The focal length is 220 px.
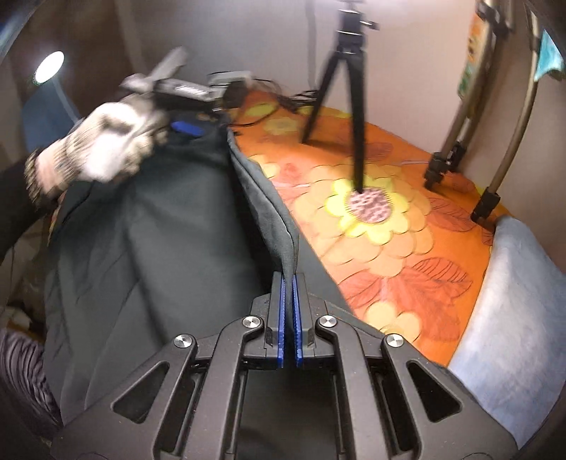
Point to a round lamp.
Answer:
(49, 67)

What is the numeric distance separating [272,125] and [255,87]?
21.1 centimetres

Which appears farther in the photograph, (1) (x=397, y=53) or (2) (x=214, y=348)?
(1) (x=397, y=53)

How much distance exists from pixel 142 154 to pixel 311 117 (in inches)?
8.72

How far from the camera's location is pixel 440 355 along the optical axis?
124 millimetres

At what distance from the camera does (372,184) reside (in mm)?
241

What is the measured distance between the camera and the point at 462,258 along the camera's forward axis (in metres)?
0.173

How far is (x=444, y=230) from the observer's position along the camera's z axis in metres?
0.195

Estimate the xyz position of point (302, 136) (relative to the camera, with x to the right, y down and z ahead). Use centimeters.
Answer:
(2.6, -12.6, 30.2)

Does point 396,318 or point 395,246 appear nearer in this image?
point 396,318

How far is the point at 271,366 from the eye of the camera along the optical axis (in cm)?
6.6

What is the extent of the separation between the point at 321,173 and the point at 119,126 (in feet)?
0.804

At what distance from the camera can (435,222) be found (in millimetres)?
202

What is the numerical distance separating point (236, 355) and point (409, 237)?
0.199 metres

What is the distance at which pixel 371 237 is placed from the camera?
200mm

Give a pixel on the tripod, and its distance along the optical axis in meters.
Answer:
(357, 88), 0.180 meters

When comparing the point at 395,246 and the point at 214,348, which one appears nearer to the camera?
the point at 214,348

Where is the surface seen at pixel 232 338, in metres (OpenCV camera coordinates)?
(-0.019, 0.042, 0.068)

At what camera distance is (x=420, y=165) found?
0.258 meters
